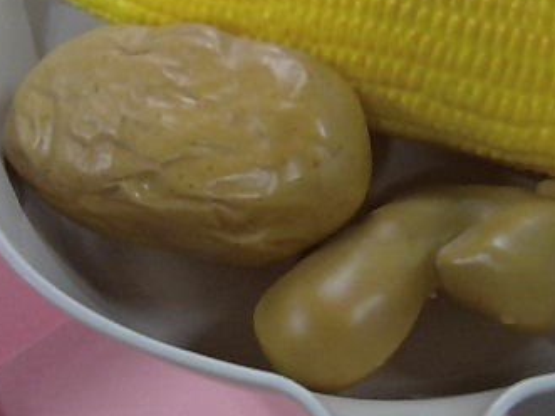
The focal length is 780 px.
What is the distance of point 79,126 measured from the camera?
190 mm

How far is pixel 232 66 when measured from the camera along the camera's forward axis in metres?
0.19

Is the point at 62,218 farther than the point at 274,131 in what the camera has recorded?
Yes

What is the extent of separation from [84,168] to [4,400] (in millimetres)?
286

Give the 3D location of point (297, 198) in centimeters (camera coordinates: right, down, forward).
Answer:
(0.5, -0.2, 18.2)

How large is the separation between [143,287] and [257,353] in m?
0.04

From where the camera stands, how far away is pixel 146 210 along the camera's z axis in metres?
0.19

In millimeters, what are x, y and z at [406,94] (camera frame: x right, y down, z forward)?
(33, -29, 197)

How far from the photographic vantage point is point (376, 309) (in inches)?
7.09

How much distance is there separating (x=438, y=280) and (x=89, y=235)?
0.09m

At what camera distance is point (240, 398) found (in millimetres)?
421

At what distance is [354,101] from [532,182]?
59mm

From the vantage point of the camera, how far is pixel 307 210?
7.25 inches

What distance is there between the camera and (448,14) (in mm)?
192

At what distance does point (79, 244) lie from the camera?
0.682ft

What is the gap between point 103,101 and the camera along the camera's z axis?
19.0 centimetres

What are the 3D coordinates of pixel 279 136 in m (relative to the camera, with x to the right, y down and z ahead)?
(0.001, -0.016, 0.182)

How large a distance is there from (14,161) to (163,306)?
0.05 m

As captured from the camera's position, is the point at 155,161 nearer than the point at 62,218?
Yes

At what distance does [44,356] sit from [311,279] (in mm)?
298
